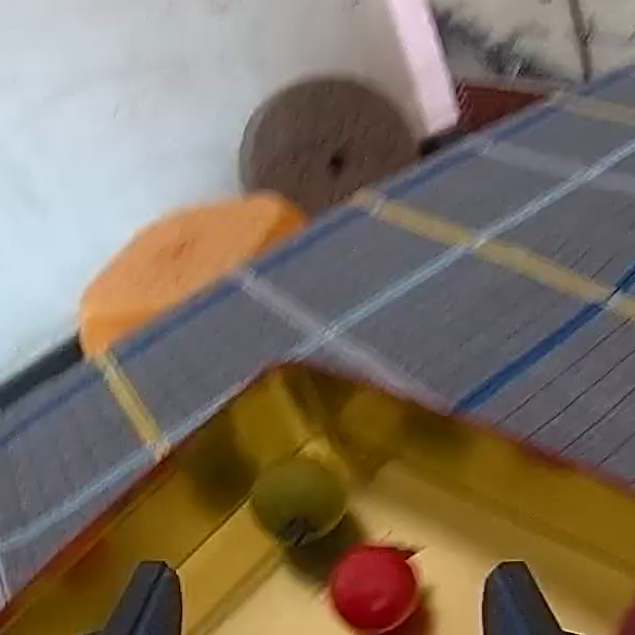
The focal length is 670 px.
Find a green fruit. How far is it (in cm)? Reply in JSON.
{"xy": [295, 497], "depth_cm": 24.3}
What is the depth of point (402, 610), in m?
0.210
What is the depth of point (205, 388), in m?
0.366
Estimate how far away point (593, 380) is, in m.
0.277
